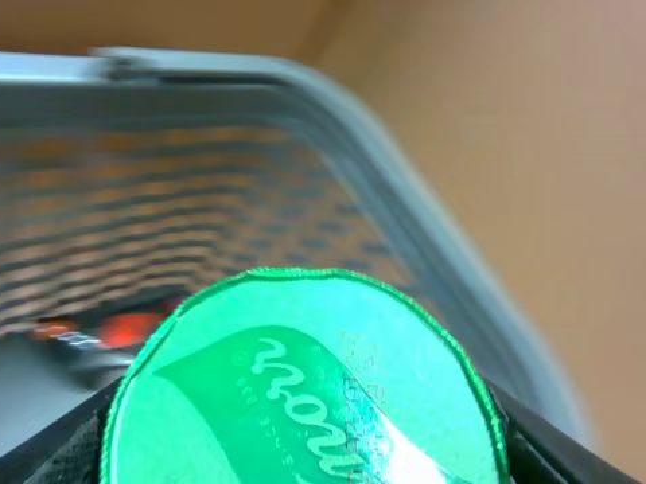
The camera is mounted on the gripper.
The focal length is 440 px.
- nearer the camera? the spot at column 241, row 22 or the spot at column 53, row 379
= spot at column 53, row 379
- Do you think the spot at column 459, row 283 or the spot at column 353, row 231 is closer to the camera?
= spot at column 459, row 283
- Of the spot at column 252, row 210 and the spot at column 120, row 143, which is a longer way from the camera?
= spot at column 252, row 210
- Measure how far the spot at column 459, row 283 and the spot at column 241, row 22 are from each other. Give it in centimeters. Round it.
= 37
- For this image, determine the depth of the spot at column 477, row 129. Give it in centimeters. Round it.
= 60
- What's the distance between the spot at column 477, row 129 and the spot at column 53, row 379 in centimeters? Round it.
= 56
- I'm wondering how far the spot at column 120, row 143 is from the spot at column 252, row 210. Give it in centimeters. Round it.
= 14
